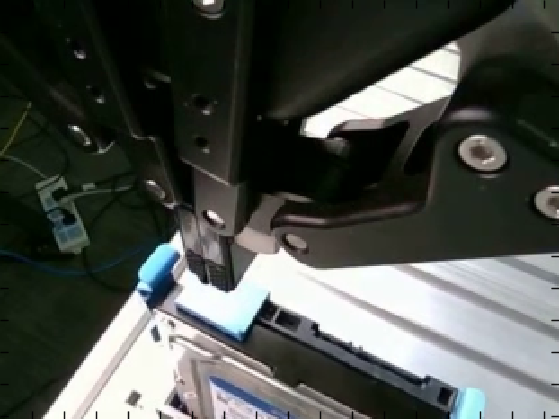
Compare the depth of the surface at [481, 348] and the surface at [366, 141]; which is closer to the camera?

surface at [366, 141]

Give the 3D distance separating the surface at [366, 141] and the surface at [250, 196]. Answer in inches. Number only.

1

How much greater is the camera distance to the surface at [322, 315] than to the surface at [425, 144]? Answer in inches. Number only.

10

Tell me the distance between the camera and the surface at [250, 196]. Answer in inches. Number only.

4

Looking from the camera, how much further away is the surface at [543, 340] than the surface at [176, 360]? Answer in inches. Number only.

6

